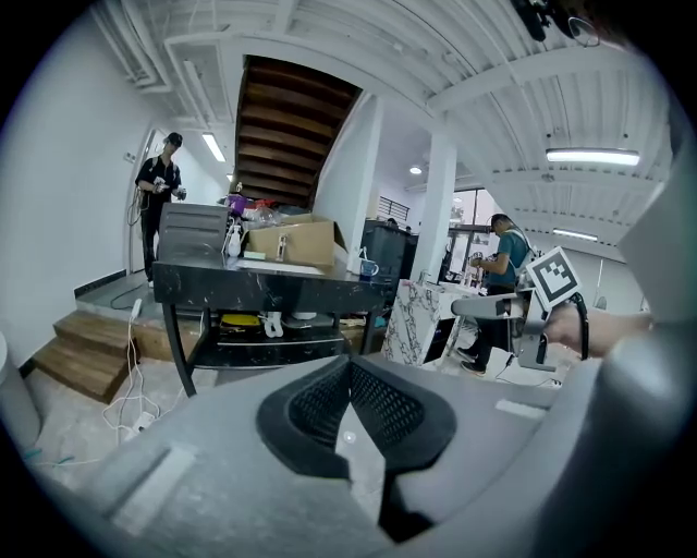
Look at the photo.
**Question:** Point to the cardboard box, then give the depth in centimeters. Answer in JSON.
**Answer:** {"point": [290, 240], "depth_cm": 102}

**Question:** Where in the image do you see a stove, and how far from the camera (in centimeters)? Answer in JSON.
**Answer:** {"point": null, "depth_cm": null}

